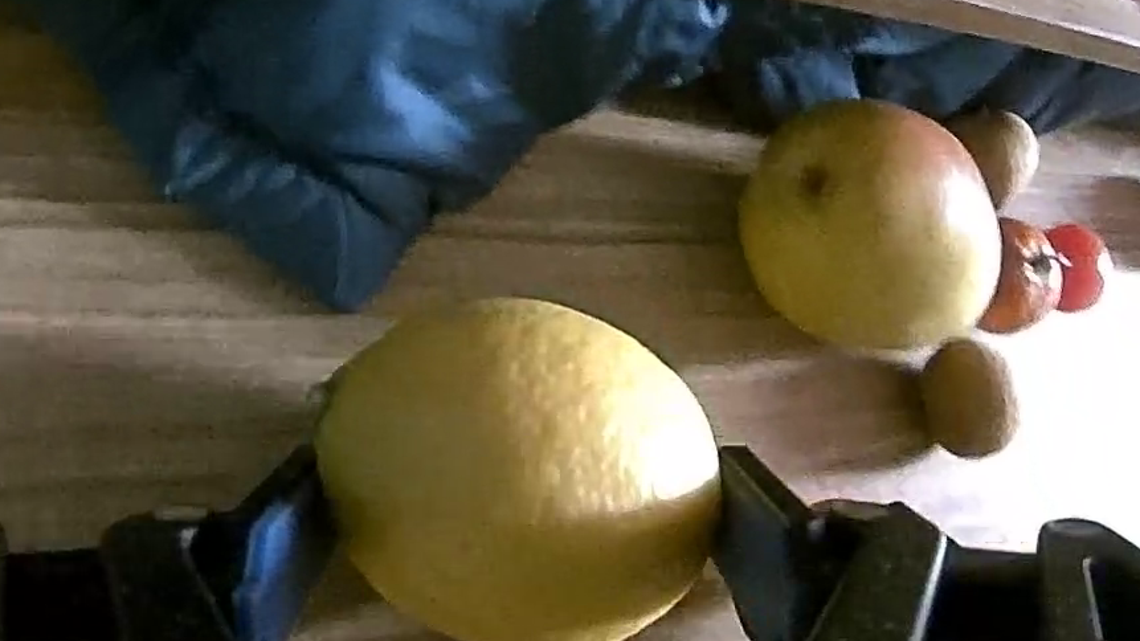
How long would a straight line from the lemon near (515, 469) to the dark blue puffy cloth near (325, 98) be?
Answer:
Approximately 7.3cm.
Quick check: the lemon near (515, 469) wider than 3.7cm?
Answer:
Yes.
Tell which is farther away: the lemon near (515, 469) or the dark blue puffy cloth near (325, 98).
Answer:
The dark blue puffy cloth.
